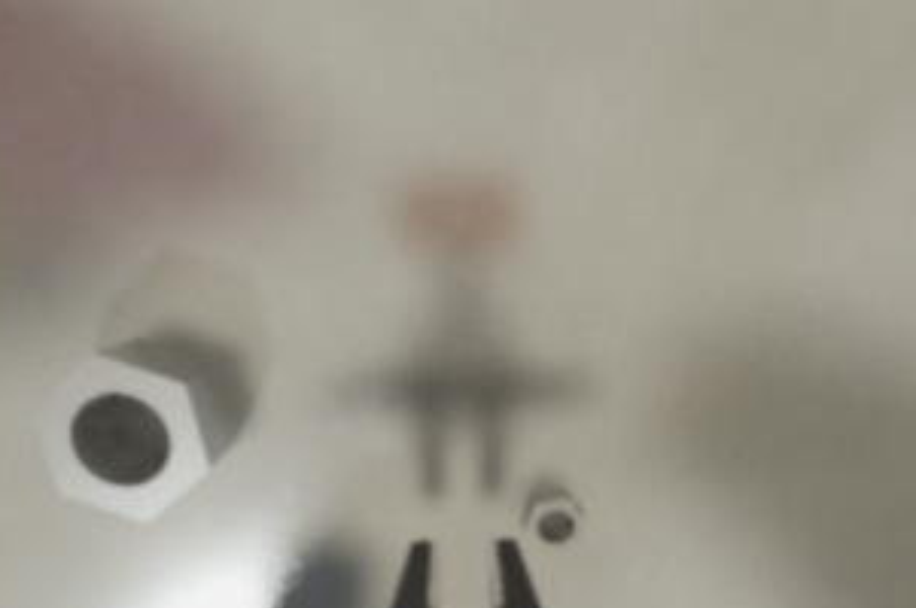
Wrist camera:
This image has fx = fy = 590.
(1) Sideways adjustment for the nut at x=108, y=451? I need it in mm. Tell me briefly.
Solution: Just about 78 millimetres left.
(2) What's the horizontal offset of the nut at x=564, y=530 from the tool tip in this view? I need it in mm. Tell me briefly.
Solution: Estimate: 24 millimetres right.
(3) What distance along the pointing axis separates the jaws from the nut at x=564, y=530? I need it in mm. Tell me briefly.
Solution: 17 millimetres from the fingertips.
(4) Tell me if the surface at x=159, y=232 is further right than the fingers. Write 1 for yes and 0 for no.
Solution: 0
(5) How far forward is the nut at x=108, y=451, measured from the fingertips along where the gripper points? I need it in mm. Tell me briefly.
Solution: Approx. 12 millimetres.
(6) In the wrist image, what vertical offset does the nut at x=108, y=451 have from the end effector's pointing axis? I need it in mm. Tell me briefly.
Solution: Moving 19 millimetres up aligns it.
(7) in my own camera frame should I move up or down so I'm pointing straight at the surface at x=159, y=232
Tell me briefly.
Solution: In the picture, up.
(8) How far should I advance the hand so its fingertips are level with the surface at x=159, y=232? I need it in mm. Tell me briefly.
Solution: About 23 millimetres.
